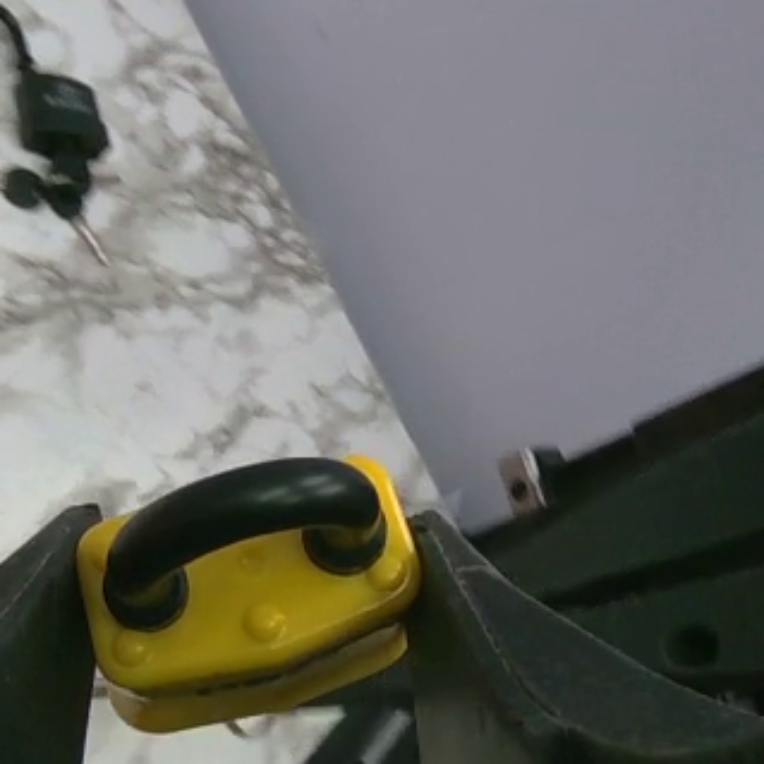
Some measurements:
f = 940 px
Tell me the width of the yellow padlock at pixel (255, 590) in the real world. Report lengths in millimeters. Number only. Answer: 42
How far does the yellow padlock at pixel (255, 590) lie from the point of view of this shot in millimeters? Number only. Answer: 113
